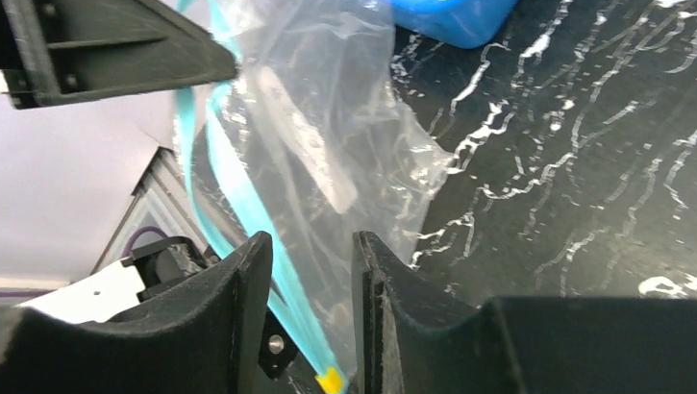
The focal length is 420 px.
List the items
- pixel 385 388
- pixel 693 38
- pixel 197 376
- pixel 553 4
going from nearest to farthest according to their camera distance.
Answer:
pixel 197 376, pixel 385 388, pixel 693 38, pixel 553 4

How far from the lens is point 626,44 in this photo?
0.358 metres

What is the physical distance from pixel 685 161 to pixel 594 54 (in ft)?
0.385

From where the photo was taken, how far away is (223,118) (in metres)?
0.207

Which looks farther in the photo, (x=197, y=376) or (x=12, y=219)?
(x=12, y=219)

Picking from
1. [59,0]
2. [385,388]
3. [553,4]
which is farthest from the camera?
[553,4]

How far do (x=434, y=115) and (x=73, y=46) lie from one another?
1.100 feet

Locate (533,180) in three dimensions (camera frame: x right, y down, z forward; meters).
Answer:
(0.162, -0.015, 0.371)

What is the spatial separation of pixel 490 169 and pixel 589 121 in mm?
89

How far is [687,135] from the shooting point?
0.321 meters

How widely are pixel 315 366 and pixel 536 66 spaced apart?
0.332 m

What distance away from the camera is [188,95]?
8.35 inches

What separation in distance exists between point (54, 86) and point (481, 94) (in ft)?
1.176

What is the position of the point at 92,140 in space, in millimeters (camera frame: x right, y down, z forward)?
(-374, -82, 591)

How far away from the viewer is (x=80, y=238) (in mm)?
664

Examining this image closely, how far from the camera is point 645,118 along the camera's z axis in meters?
0.338

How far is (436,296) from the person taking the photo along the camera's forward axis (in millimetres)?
86

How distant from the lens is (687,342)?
3.3cm

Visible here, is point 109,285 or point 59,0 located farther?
point 109,285

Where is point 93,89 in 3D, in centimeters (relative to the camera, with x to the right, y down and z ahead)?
(-11.4, -4.8, 18.0)

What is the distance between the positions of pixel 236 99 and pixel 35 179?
52.5 centimetres

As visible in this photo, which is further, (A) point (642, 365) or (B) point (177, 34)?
(B) point (177, 34)

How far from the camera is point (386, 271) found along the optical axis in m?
0.102
